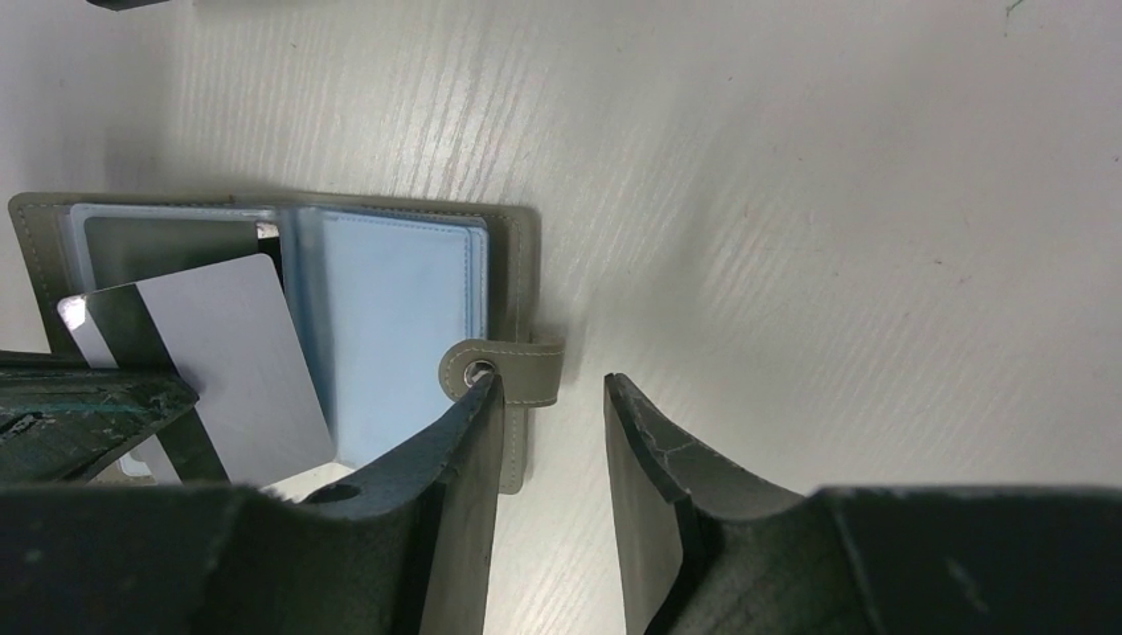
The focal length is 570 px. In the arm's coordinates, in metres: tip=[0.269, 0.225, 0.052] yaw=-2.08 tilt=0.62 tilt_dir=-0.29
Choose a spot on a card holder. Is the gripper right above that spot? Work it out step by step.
Card holder: pixel (527, 363)
Spot straight below the gripper: (574, 330)
Offset right in the image ≈ -0.011 m
Offset up in the image ≈ -0.003 m
Image right, in the arm's axes = (cos(yaw), sin(yaw)) = (cos(-2.08), sin(-2.08)) = (-0.487, -0.873)
Image up, in the arm's axes = (-sin(yaw), cos(yaw)) = (0.873, -0.487)
Move = offset right · image right + offset up · image up = -0.011 · (-0.487, -0.873) + (-0.003) · (0.873, -0.487) = (0.003, 0.011) m
Target = tip + move = (0.269, 0.225) + (0.003, 0.011) = (0.272, 0.236) m
Length of the move = √(0.003² + 0.011²) = 0.011 m
Lined up (within 0.02 m)? 0.011 < 0.02, so yes
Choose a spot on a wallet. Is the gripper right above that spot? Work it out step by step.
Wallet: pixel (314, 224)
Spot straight below the gripper: (574, 330)
Offset right in the image ≈ -0.084 m
Offset up in the image ≈ 0.036 m
Image right, in the arm's axes = (cos(yaw), sin(yaw)) = (cos(-2.08), sin(-2.08)) = (-0.487, -0.873)
Image up, in the arm's axes = (-sin(yaw), cos(yaw)) = (0.873, -0.487)
Move = offset right · image right + offset up · image up = -0.084 · (-0.487, -0.873) + 0.036 · (0.873, -0.487) = (0.072, 0.056) m
Target = tip + move = (0.269, 0.225) + (0.072, 0.056) = (0.341, 0.281) m
Length of the move = √(0.072² + 0.056²) = 0.091 m
Lined up (within 0.02 m)? 0.091 ≥ 0.02, so no
